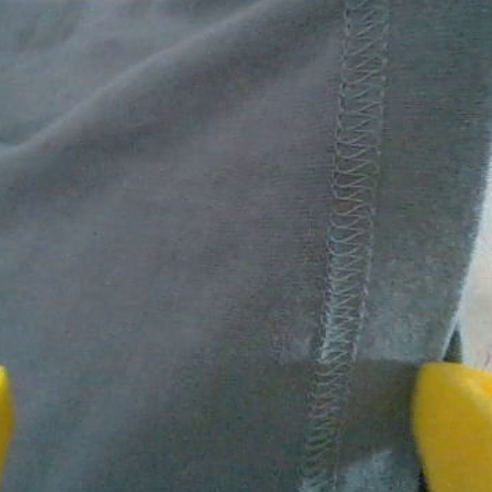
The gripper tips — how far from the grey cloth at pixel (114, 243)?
Estimated at 0.078 meters.
